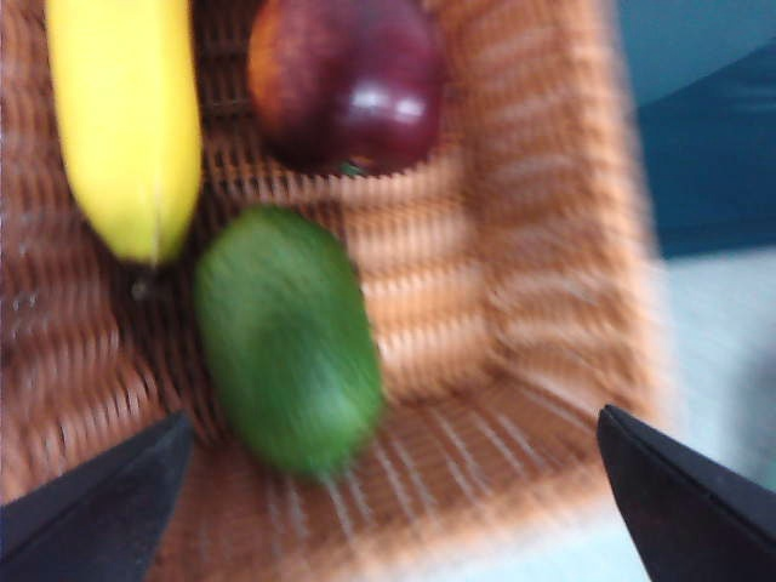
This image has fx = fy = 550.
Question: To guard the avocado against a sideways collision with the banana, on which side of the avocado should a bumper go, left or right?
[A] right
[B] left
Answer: B

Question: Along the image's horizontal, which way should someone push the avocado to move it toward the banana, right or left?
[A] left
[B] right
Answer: A

